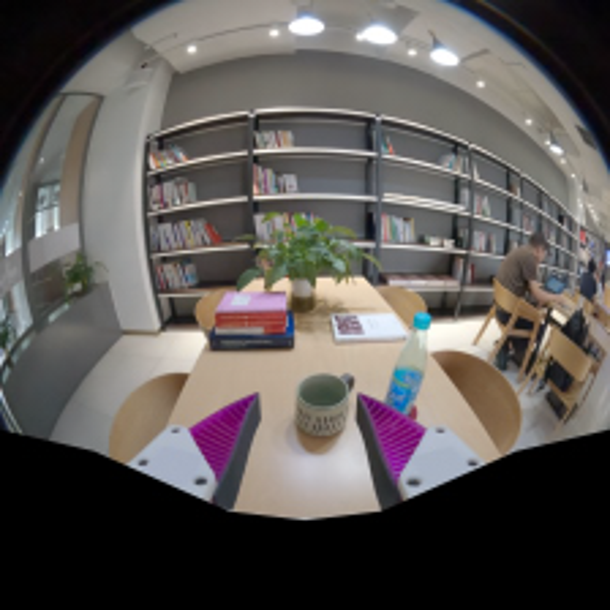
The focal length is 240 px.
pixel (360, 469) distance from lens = 326 mm
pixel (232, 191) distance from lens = 1996 mm
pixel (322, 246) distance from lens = 739 mm
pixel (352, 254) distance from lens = 794 mm
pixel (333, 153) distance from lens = 1712 mm
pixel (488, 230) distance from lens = 2168 mm
